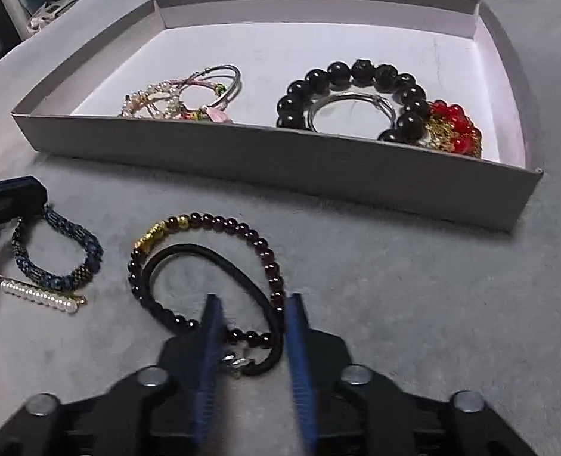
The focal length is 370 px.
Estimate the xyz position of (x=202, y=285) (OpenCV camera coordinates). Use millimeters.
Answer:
(-30, 22, 139)

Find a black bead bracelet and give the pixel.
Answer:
[351,73]

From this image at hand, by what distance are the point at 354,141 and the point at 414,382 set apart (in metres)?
0.08

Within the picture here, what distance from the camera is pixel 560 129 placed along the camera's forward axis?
16.8 cm

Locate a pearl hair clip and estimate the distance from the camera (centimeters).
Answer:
(41,296), 13.7 centimeters

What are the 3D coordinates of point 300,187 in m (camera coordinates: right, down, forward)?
(0.008, -0.017, 0.155)

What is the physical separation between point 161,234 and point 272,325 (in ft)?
0.21

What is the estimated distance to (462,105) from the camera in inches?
7.24

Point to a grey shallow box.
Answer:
(517,198)

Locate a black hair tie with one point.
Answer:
[197,250]

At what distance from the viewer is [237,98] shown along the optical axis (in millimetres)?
210

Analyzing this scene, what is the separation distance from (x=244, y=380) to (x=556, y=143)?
201 mm

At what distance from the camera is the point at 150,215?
0.537 feet

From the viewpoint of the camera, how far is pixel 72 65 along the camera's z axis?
0.23m

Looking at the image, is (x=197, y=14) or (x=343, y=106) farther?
(x=197, y=14)

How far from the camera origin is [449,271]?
128 mm

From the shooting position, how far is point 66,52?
0.34m

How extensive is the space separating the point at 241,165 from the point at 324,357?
0.09m

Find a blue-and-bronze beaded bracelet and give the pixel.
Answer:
(76, 257)

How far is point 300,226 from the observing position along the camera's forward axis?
0.489ft

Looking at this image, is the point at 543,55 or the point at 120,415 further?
the point at 543,55

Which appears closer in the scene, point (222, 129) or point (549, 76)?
point (222, 129)
